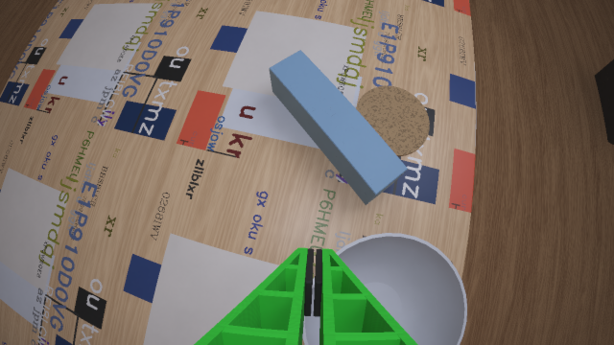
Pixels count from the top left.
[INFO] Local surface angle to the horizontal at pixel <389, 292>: 1 degree
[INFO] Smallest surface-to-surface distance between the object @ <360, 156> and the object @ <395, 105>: 4mm
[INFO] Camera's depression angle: 73 degrees
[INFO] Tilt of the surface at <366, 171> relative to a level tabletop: 1 degree
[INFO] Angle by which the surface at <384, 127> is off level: 0 degrees
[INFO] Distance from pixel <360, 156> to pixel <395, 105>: 115mm
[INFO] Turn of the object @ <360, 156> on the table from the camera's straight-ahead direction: 39 degrees
